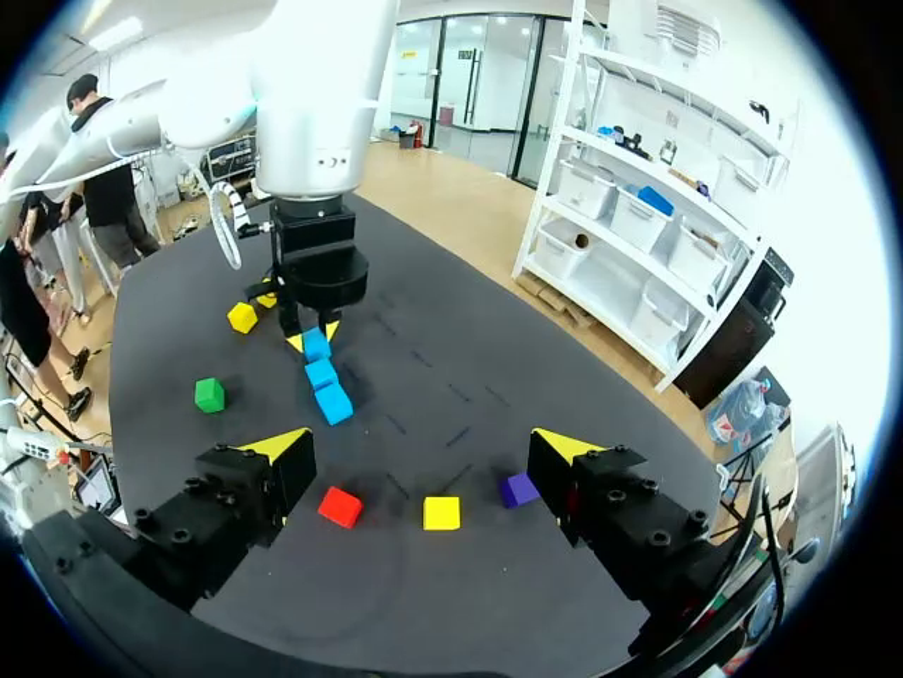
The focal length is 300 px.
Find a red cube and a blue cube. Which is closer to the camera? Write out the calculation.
Red cube: pixel (340, 507), depth ≈ 22.3 cm
Blue cube: pixel (333, 401), depth ≈ 29.9 cm
Compare the depths: 22.3 < 29.9
Answer: red cube
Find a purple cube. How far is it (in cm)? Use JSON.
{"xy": [518, 490], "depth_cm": 24.7}
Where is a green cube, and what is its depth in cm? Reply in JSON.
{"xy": [208, 389], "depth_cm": 27.9}
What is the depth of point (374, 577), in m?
0.202
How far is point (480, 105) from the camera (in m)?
2.782
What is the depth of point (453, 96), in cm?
284.6
